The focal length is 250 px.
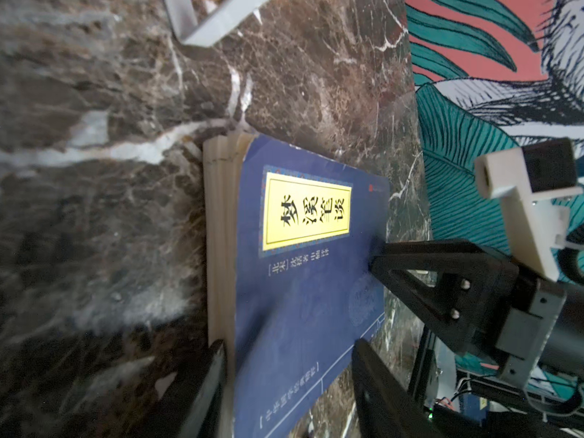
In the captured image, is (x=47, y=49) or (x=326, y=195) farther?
(x=326, y=195)

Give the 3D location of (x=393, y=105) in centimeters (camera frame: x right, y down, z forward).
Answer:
(12.8, -13.4, 30.9)

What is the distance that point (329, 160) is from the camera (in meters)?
0.145

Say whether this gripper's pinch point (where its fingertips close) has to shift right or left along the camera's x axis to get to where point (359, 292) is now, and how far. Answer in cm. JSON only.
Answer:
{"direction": "right", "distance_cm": 5.4}

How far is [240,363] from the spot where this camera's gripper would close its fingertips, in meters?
0.018

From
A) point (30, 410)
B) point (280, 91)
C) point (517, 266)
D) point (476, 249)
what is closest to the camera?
point (30, 410)

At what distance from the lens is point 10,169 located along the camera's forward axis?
6.0 centimetres

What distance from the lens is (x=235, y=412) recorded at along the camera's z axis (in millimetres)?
96

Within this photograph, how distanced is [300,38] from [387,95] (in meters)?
0.174

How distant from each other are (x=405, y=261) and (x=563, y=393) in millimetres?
655

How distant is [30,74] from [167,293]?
7.1 cm

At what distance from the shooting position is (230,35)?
0.373 feet

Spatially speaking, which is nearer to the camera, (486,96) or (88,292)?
(88,292)

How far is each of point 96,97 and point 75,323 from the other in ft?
0.207

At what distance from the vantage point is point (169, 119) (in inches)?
3.59

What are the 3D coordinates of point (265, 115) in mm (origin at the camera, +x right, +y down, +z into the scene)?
(-14, -52, 131)

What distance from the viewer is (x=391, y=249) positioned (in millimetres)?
233

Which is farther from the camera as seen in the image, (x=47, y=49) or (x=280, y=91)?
(x=280, y=91)

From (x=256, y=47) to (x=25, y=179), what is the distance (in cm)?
11.1

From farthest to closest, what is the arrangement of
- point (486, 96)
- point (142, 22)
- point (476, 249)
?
point (486, 96) > point (476, 249) > point (142, 22)

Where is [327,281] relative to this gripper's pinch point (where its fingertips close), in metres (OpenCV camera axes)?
(0.024, -0.013, 0.055)

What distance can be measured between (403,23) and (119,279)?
45.8 cm

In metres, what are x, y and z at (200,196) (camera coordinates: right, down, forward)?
(-0.038, -0.009, 0.101)

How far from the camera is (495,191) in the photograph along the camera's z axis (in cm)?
17.2

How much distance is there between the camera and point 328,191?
0.145m

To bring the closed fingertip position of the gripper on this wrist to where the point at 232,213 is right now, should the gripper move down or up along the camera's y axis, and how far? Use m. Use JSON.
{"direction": "up", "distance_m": 0.050}

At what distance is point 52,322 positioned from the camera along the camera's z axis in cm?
6.6
